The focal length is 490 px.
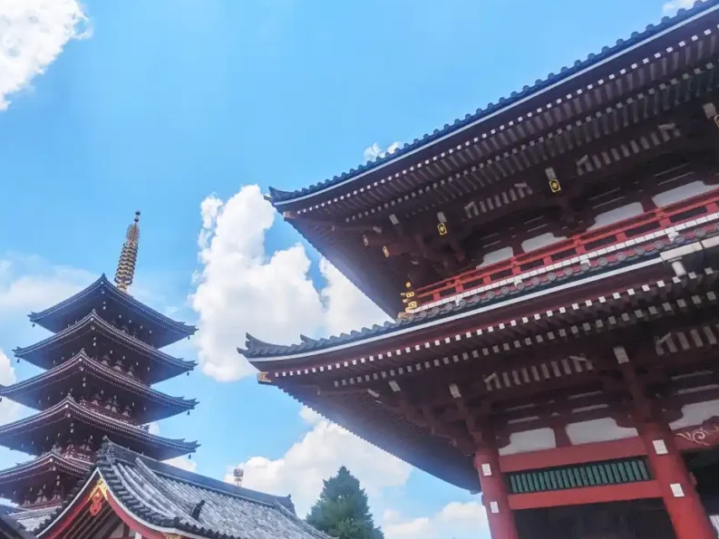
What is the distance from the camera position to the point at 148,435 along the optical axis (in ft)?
80.2

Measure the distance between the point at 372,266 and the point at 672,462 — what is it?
6960mm

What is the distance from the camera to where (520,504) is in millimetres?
7742

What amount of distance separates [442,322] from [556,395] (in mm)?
2565

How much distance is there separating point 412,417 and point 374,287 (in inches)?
192

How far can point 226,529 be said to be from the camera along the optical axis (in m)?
11.6

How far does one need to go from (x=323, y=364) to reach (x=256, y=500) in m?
12.9

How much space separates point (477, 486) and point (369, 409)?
6063 millimetres

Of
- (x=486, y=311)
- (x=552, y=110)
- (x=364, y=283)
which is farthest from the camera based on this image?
(x=364, y=283)

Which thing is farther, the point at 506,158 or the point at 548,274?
the point at 506,158

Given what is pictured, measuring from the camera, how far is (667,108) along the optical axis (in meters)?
8.27

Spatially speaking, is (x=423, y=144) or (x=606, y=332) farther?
(x=423, y=144)

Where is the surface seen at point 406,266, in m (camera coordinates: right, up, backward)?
(1.06, 0.06, -10.99)

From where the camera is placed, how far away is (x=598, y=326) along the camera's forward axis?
6.79m

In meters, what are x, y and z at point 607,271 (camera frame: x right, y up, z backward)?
(3.22, -0.03, -6.38)

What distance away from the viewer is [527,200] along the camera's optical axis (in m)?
9.56

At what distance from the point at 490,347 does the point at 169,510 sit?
27.8ft

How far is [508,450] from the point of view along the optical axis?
828cm

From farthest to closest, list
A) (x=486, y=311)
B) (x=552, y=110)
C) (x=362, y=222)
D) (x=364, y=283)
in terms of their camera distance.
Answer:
(x=364, y=283), (x=362, y=222), (x=552, y=110), (x=486, y=311)

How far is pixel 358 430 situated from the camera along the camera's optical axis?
1006cm

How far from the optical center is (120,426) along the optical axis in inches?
903

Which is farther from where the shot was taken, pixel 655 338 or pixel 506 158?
pixel 506 158

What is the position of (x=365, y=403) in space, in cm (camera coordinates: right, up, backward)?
(11, -246, -887)
